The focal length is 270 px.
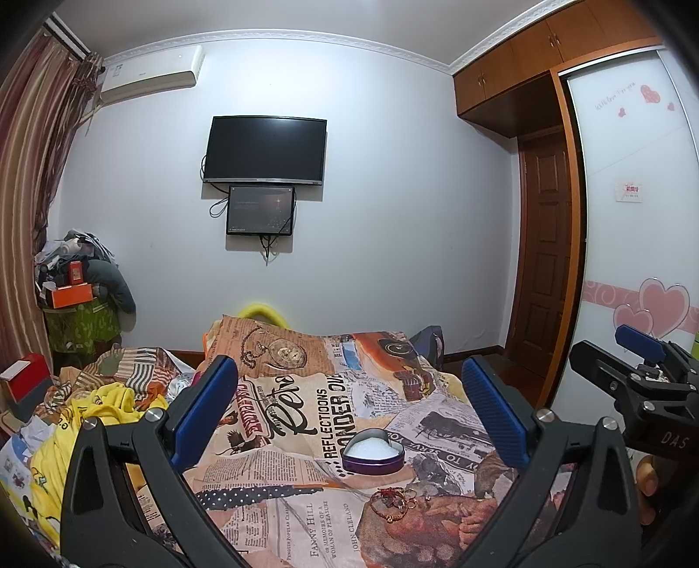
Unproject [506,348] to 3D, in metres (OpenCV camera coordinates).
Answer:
(1.441, 0.613, 2.118)

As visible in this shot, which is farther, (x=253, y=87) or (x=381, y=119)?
(x=381, y=119)

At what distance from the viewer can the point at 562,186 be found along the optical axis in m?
1.48

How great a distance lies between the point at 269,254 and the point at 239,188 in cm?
44.5

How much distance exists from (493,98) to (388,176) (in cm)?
98.9

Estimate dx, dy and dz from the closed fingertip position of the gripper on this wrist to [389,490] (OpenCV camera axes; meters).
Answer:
(0.057, 0.272, 0.174)

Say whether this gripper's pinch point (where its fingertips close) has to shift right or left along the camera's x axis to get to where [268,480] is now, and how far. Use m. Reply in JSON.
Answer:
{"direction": "left", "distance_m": 0.114}

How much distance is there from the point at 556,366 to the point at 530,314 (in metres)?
0.97

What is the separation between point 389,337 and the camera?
3.474 ft

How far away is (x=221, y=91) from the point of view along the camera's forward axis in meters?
1.30

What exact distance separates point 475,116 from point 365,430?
224.1cm

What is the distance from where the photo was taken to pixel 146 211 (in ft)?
4.26

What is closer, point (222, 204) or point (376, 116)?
point (222, 204)

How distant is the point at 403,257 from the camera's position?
5.946 feet

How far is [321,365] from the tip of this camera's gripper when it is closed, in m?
0.74

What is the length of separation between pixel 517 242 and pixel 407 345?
1.71 m

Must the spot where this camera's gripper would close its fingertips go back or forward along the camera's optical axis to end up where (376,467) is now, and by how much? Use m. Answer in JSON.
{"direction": "forward", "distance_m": 0.212}

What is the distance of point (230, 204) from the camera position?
1.39 meters

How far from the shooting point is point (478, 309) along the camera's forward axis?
2085 mm

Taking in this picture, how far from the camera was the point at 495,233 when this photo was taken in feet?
6.60

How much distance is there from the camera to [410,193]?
1.75 metres

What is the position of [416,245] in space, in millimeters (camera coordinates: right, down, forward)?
(461, -252, 1825)

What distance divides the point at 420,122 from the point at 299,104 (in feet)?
2.91

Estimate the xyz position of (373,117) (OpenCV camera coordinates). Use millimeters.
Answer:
(160, -1131, 1601)

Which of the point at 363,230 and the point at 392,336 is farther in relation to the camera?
the point at 363,230
